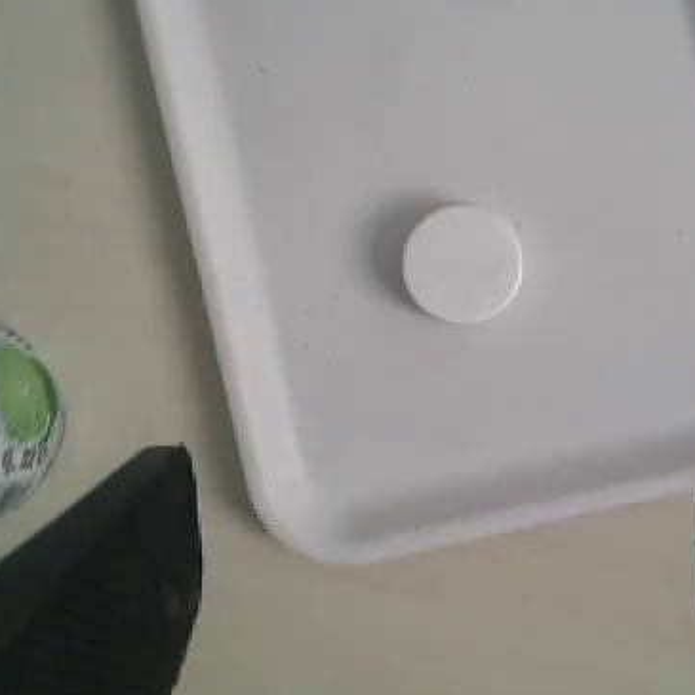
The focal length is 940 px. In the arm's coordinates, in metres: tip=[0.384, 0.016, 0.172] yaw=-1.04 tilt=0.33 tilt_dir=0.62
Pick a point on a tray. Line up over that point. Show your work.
Tray: at (400, 27)
Going straight down, the gripper lands at: (454, 337)
Error right in the picture: about -0.020 m
Error up in the picture: about 0.104 m
Picture right, in the arm's axes = (cos(yaw), sin(yaw)) = (cos(-1.04), sin(-1.04)) = (0.506, -0.862)
Picture up, in the arm's axes = (-sin(yaw), cos(yaw)) = (0.862, 0.506)
Move = error right * picture right + error up * picture up = -0.020 * (0.506, -0.862) + 0.104 * (0.862, 0.506) = (0.080, 0.070) m
New position = tip + move = (0.384, 0.016) + (0.080, 0.070) = (0.464, 0.086) m
Distance to move = sqrt(0.080^2 + 0.070^2) = 0.106 m
Lined up before the move (within 0.02 m)? 0.106 >= 0.02, so no
